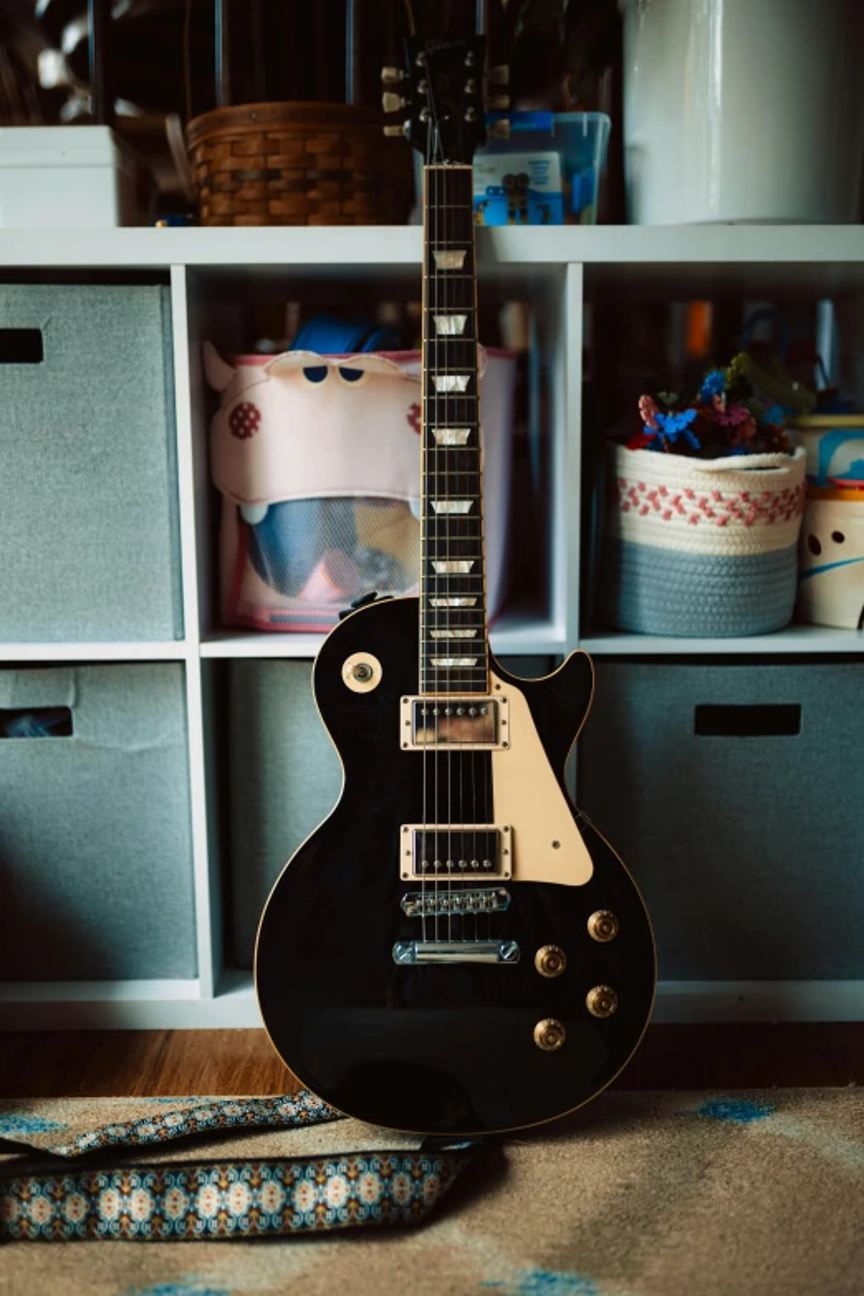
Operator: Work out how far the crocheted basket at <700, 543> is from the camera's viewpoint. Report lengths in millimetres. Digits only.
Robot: 1746
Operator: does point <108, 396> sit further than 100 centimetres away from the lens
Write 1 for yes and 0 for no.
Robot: 1
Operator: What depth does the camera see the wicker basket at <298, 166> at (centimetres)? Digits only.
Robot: 173.6
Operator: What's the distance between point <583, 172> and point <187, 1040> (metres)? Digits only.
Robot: 0.985
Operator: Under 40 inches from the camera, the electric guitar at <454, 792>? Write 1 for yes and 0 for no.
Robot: 0
